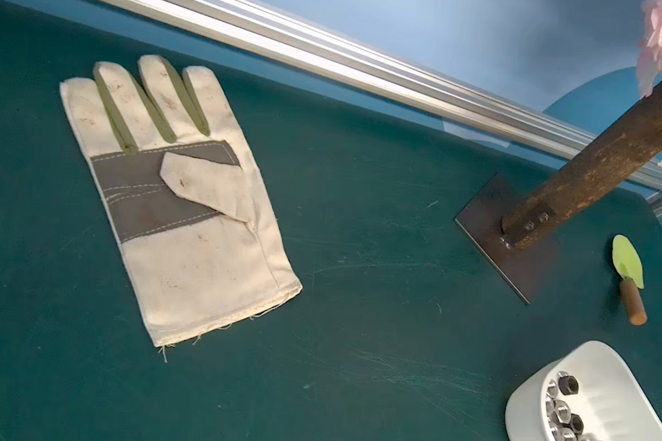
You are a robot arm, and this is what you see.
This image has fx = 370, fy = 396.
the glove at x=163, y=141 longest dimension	22 centimeters
